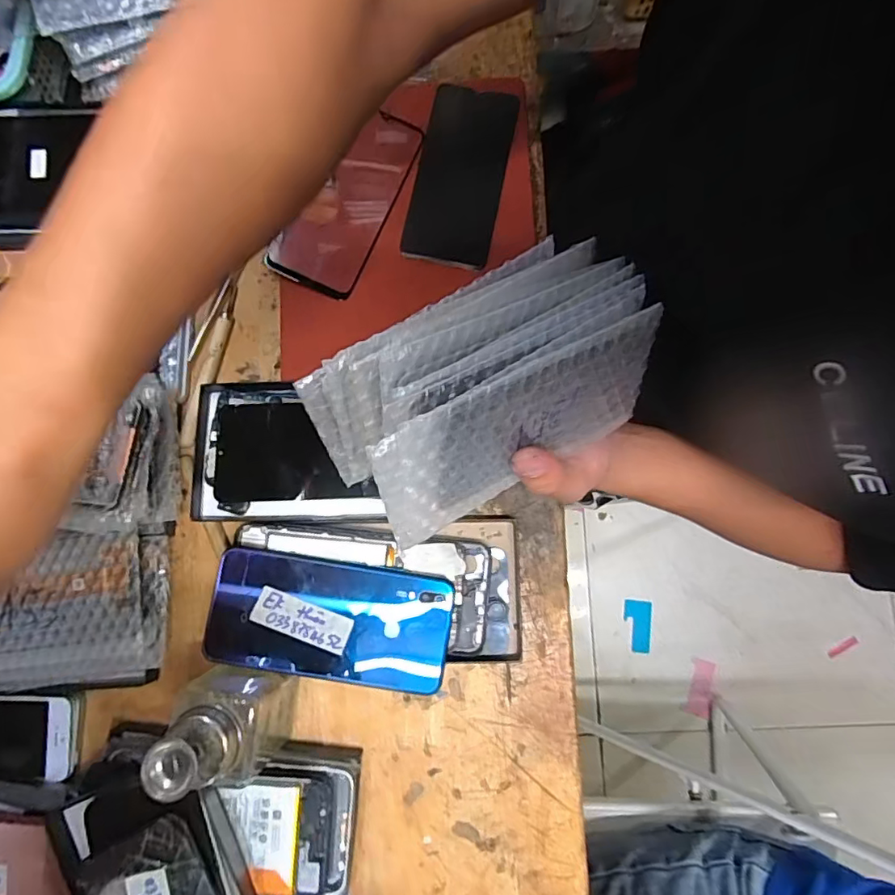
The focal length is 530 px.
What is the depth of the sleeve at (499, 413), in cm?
28.6
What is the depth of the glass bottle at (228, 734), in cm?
31.5
